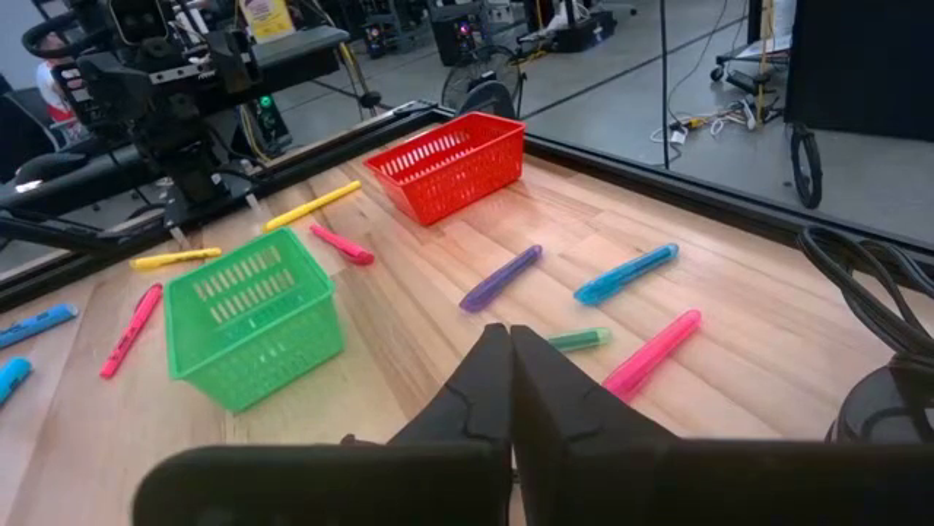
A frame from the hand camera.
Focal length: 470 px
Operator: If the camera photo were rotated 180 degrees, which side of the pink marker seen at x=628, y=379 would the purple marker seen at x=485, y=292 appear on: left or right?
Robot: right
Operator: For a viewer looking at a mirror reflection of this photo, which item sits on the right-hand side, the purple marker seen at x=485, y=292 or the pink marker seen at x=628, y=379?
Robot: the purple marker
